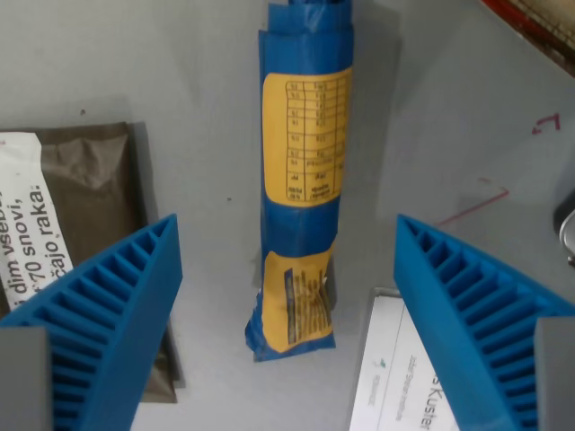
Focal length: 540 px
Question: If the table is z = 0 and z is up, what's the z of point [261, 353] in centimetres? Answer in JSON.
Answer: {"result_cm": 2.7}

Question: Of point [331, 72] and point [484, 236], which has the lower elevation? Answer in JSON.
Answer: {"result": "point [484, 236]"}

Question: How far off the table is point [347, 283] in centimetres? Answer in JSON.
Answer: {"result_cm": 0.0}

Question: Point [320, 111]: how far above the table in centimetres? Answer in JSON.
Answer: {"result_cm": 3.4}

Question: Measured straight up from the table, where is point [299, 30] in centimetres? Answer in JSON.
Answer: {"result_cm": 3.2}

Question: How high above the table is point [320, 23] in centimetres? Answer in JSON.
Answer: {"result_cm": 3.4}

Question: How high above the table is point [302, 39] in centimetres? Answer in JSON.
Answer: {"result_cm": 3.4}

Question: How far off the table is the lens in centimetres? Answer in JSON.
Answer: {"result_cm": 22.8}

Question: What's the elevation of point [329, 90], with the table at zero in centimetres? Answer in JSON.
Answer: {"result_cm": 3.4}

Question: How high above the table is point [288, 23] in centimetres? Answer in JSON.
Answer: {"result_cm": 2.9}

